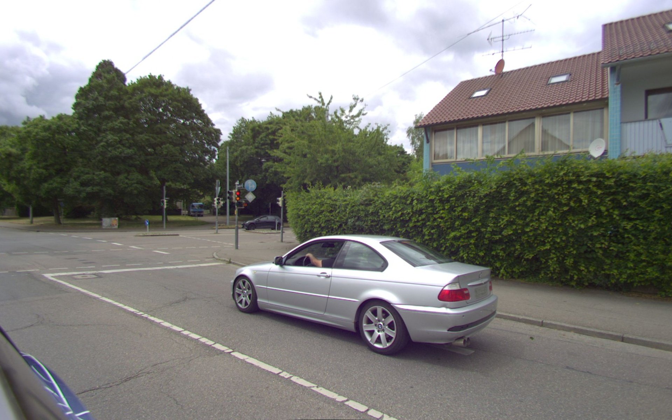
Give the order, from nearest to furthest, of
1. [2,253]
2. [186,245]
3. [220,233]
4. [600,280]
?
1. [600,280]
2. [2,253]
3. [186,245]
4. [220,233]

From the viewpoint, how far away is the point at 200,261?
12.0 m

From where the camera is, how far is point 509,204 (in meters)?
8.32

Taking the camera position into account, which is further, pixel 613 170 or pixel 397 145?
pixel 397 145

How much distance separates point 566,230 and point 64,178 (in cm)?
4216

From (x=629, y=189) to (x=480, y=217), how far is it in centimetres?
296

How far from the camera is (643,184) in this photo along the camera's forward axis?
678 centimetres

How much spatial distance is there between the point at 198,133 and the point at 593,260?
41.5m

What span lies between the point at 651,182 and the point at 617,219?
908 mm

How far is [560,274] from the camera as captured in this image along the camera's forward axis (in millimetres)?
8157

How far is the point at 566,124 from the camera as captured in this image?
13520 mm

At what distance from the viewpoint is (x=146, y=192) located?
4510 centimetres

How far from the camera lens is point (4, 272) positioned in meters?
8.38

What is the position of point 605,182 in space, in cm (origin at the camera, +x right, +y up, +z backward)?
(565, 52, -718)

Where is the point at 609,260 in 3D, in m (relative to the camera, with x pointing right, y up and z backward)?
(5.77, -1.03, -7.22)

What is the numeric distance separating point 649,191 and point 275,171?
34.3m

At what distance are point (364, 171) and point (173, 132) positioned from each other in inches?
1092

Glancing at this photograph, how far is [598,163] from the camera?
7321mm

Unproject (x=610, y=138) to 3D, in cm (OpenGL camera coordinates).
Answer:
(972, 240, -1214)

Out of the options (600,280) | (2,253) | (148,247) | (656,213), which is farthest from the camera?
(148,247)

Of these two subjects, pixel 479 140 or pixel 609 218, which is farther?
pixel 479 140

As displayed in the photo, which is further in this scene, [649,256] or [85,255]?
[85,255]

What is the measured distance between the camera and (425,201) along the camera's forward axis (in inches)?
387
